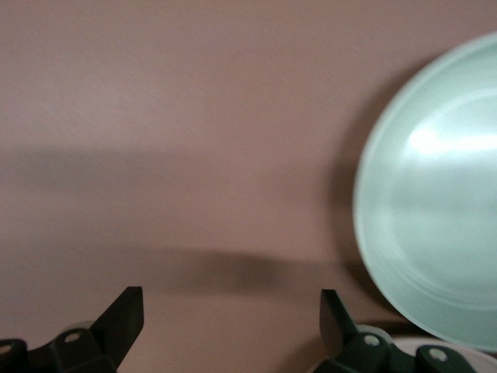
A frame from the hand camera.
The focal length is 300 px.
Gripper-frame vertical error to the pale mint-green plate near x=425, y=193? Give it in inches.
2.2 in up
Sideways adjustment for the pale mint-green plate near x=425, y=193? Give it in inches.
5.0 in right
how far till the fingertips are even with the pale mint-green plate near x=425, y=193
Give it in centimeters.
4.0 cm
